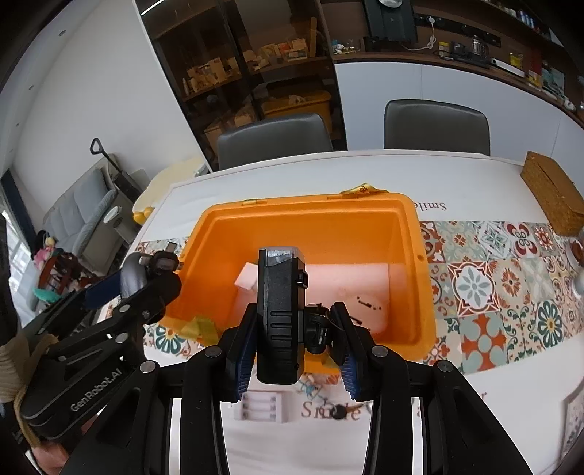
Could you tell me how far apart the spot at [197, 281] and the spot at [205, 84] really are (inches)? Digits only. 48.3
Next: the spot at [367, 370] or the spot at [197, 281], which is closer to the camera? spot at [367, 370]
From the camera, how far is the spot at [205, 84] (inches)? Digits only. 36.5
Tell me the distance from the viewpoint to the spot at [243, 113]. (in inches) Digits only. 44.0
